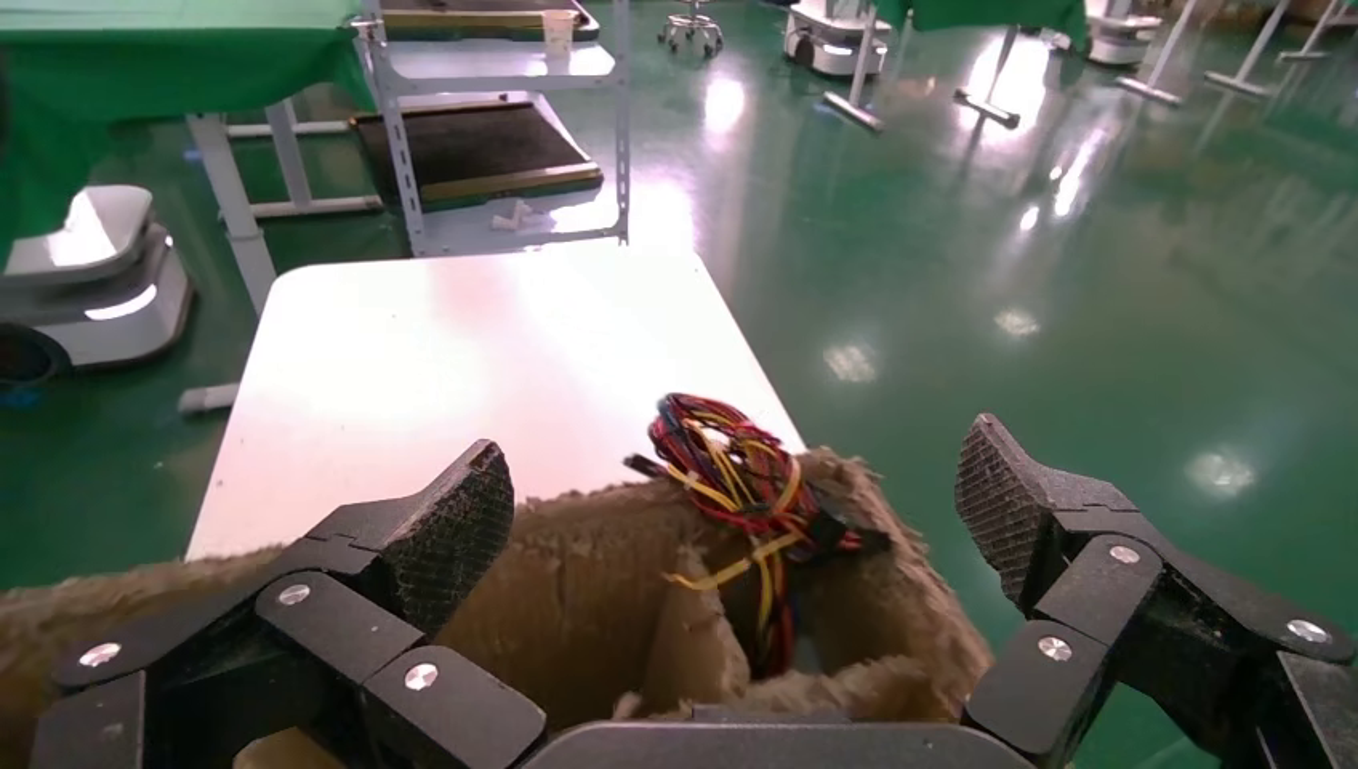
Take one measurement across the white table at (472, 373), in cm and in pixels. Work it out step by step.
Physical span: about 57.5 cm
Endpoints: (229, 417), (738, 325)
Apparent span = sqrt((738 - 229)^2 + (417 - 325)^2) = 517 px
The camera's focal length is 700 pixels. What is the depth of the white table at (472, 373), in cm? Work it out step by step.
Distance from the camera = focal length * physical span / apparent span = 700 * 57.5 / 517 = 77.9 cm
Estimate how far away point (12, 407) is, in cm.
154.4
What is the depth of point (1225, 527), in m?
1.577
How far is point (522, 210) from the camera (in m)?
1.597
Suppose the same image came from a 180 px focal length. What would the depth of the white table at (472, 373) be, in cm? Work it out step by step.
Distance from the camera = focal length * physical span / apparent span = 180 * 57.5 / 517 = 20.0 cm
